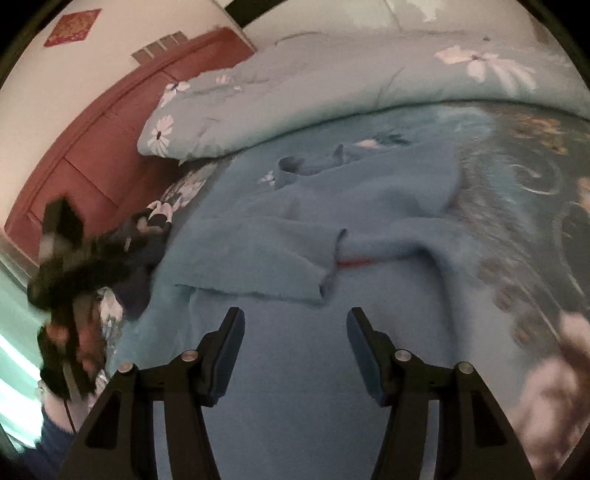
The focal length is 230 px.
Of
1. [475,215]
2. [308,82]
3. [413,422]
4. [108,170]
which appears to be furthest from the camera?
[108,170]

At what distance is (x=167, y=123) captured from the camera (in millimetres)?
610

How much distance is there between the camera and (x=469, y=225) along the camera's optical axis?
140mm

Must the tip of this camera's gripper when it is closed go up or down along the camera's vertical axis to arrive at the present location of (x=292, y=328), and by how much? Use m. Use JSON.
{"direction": "down", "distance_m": 0.022}

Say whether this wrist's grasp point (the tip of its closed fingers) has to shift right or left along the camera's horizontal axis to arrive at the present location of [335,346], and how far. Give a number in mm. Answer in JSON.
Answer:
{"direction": "right", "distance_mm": 28}

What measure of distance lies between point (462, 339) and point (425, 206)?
109 mm

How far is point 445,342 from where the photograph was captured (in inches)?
4.34

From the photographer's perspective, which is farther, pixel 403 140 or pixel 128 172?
pixel 128 172

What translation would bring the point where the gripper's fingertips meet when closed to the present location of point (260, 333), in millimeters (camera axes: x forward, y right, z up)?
(58, -29, -31)

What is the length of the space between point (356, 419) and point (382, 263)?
0.383ft

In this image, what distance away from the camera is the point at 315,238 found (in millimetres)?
204

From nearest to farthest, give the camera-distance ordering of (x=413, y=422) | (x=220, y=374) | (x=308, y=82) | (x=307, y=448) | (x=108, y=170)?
1. (x=413, y=422)
2. (x=220, y=374)
3. (x=307, y=448)
4. (x=308, y=82)
5. (x=108, y=170)

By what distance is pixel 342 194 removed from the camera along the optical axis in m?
0.216

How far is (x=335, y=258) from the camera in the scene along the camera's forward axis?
0.187 metres

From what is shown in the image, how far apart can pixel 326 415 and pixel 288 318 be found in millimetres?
85

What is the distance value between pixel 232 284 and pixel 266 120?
38.8 centimetres

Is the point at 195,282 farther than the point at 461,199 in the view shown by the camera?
Yes

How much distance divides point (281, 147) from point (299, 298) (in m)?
0.343

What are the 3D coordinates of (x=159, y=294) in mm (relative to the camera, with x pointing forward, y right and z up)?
(350, -239, -70)

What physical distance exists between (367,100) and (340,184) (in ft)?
0.711

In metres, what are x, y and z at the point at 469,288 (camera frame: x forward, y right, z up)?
(0.119, 0.119, -0.022)

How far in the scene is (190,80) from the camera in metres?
0.659

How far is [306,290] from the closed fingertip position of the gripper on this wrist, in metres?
0.060

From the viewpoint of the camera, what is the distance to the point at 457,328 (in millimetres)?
110

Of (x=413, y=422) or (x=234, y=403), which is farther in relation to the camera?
(x=234, y=403)

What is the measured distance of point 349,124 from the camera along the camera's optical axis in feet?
1.092

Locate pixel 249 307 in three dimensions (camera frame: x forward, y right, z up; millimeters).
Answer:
(211, -42, -50)
